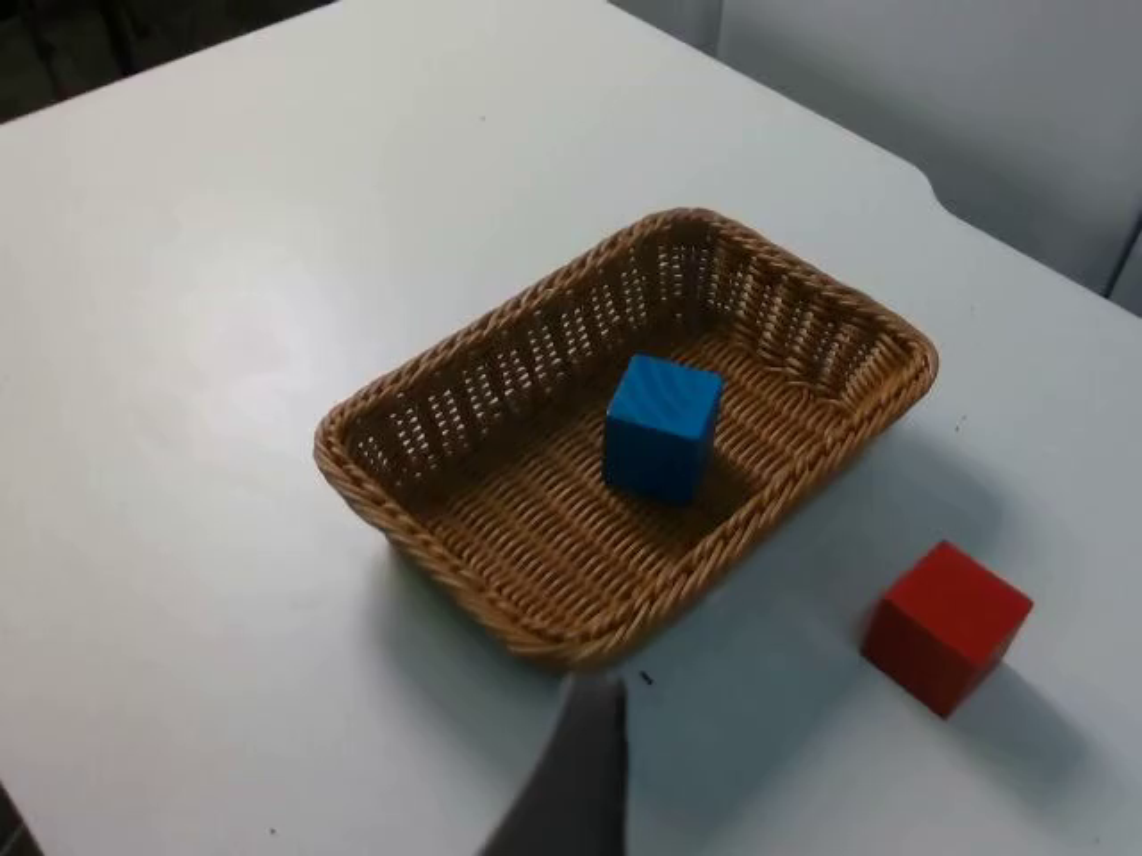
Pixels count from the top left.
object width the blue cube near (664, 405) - 2.1 in
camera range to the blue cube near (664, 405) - 21.5 in
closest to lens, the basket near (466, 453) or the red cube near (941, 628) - the red cube
